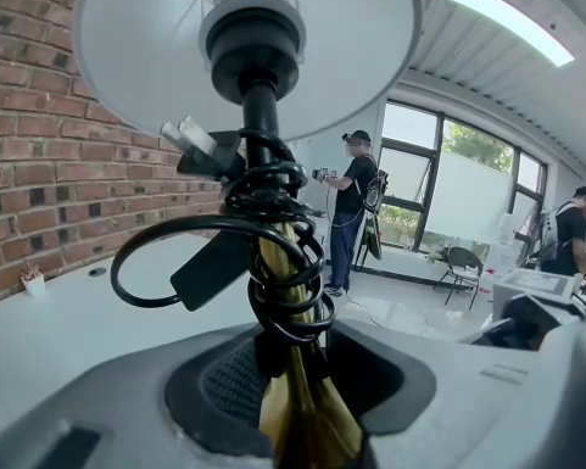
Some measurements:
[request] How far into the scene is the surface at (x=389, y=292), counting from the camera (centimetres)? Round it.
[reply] ~213 cm
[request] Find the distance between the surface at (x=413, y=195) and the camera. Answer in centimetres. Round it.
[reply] ~245 cm
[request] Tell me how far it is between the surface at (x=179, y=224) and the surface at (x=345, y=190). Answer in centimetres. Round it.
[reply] ~176 cm
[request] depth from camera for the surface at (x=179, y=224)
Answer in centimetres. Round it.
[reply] ~8 cm
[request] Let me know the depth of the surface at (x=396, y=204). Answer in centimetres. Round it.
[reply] ~253 cm
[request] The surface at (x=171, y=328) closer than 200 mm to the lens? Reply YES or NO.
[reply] NO
